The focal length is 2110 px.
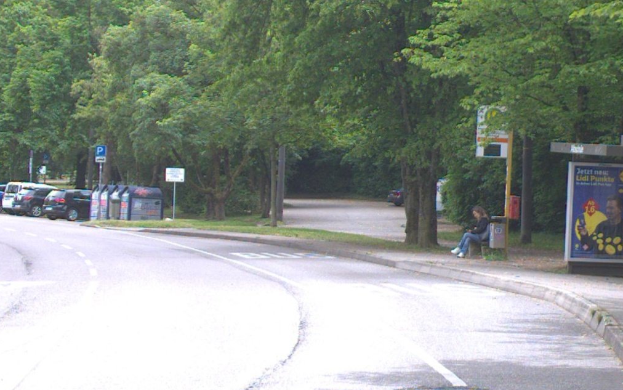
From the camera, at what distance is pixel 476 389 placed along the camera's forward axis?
55.8ft

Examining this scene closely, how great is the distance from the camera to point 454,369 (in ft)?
61.6

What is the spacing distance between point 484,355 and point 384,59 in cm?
3491

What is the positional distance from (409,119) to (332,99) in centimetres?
441

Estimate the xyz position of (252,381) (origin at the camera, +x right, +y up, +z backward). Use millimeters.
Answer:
(-492, -1538, -17558)

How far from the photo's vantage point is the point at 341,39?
181ft

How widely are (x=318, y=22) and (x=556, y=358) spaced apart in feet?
121

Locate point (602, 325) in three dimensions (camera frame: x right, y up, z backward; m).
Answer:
(3.45, -1.53, -24.89)

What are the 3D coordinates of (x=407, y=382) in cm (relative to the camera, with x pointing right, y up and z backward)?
(80, -156, -1765)

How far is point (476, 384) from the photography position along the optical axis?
56.6 ft

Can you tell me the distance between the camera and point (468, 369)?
742 inches

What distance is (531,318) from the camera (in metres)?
26.3

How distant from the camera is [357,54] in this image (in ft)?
178

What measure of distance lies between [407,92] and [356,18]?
2.42 m

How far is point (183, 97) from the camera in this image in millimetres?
72552

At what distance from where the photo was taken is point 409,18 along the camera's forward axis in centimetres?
5306
